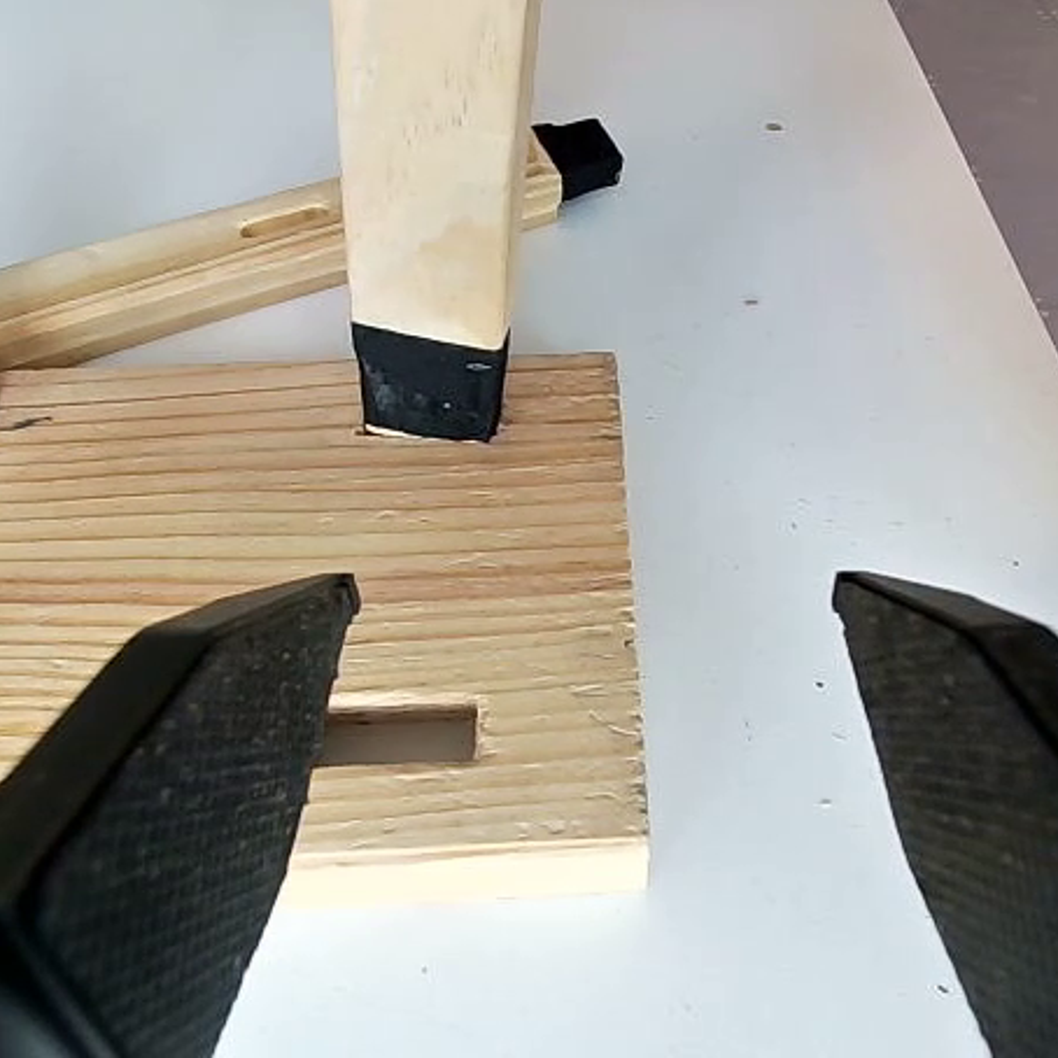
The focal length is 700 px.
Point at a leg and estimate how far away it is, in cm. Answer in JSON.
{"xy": [436, 15], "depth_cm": 13.2}
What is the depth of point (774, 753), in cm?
16.4
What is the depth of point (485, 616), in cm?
16.2
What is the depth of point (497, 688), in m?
0.15
